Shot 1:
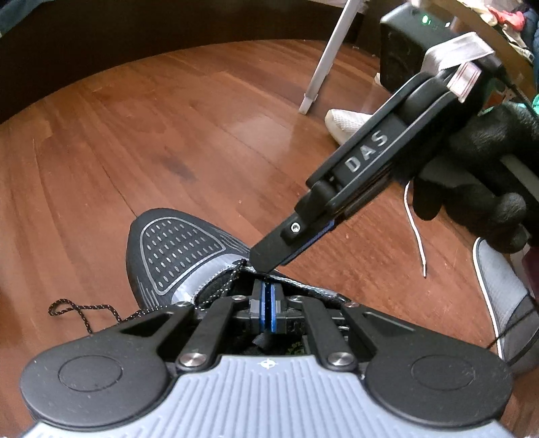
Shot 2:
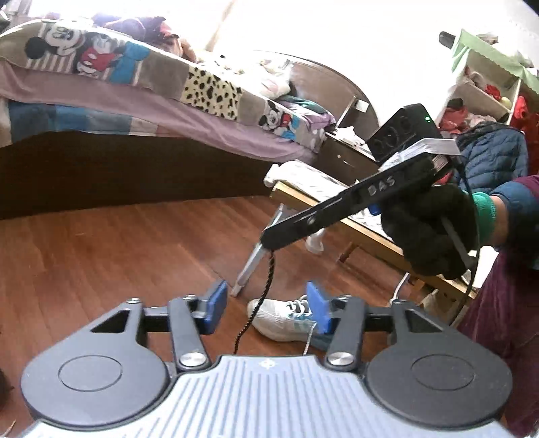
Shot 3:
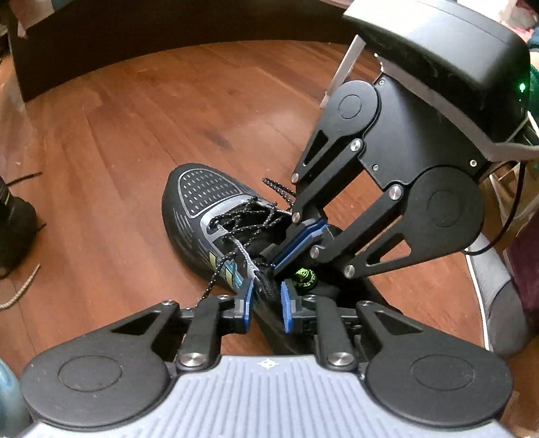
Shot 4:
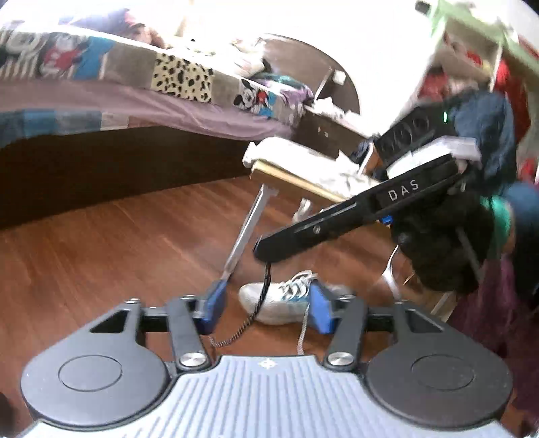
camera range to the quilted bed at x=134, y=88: 58.1 cm
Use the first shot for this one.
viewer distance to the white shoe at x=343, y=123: 32.9 cm
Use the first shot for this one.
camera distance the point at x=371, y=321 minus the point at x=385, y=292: -14.7 cm
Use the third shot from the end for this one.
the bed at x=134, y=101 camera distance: 57.8 cm
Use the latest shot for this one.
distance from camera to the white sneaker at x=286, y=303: 51.6 cm
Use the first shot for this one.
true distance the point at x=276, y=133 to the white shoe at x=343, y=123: 9.8 cm
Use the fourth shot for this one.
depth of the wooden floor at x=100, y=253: 50.4 cm
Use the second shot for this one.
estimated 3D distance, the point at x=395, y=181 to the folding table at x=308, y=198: 28.1 cm
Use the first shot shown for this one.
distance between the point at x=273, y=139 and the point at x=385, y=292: 23.8 cm
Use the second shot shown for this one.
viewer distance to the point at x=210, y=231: 82.7 cm
